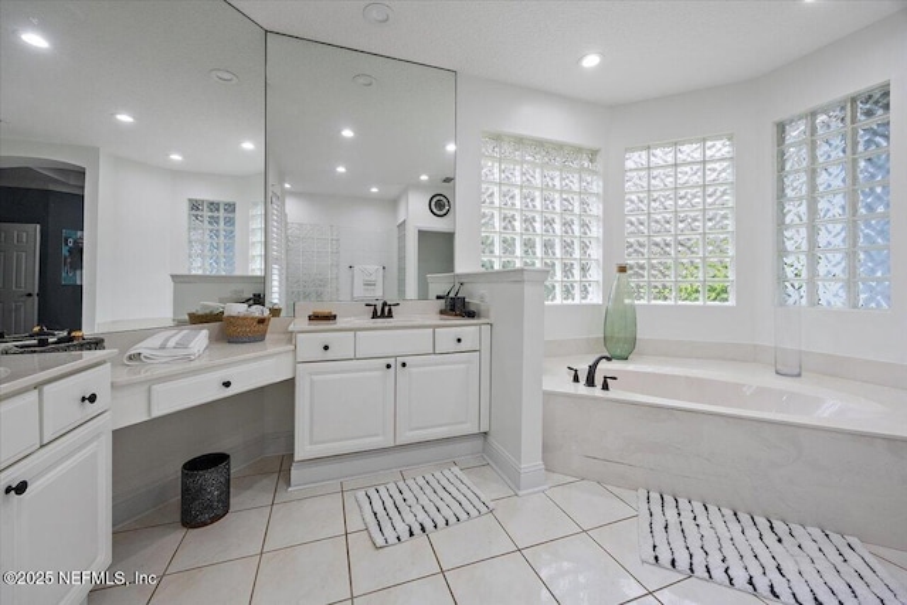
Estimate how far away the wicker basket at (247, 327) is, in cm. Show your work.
Opposite edges: (223, 329), (268, 329)
True span ≈ 23.9 cm
Span in the image = 268 - 223 = 45 px
Focal length ≈ 350 px
Distance = focal length · true span / span in the image = 350 · 23.9 / 45 = 185.9 cm
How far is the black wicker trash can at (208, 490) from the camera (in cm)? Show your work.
Opposite edges: (205, 453), (205, 526)
True span ≈ 32.4 cm
Span in the image = 526 - 453 = 73 px
Distance = focal length · true span / span in the image = 350 · 32.4 / 73 = 155.3 cm
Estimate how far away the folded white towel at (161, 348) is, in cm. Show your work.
Opposite edges: (129, 349), (209, 342)
True span ≈ 33.7 cm
Span in the image = √((209 - 129)² + (349 - 342)²) = 80 px
Distance = focal length · true span / span in the image = 350 · 33.7 / 80 = 147.4 cm
